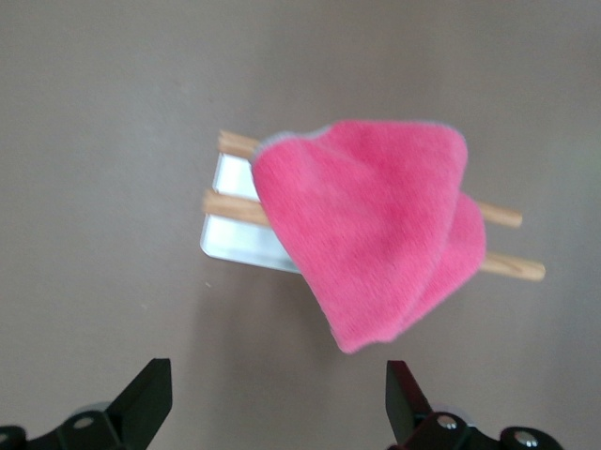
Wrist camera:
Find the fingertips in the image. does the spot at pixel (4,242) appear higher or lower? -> The spot at pixel (4,242) is higher in the image.
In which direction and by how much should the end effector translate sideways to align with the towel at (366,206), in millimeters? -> The side-to-side move that centers the gripper on the towel at (366,206) is 44 mm to the right.
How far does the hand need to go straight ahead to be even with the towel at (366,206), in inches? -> Looking down the gripper's axis, the fingertips are behind the towel at (366,206) by 1.5 in.
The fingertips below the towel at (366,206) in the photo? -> Yes.
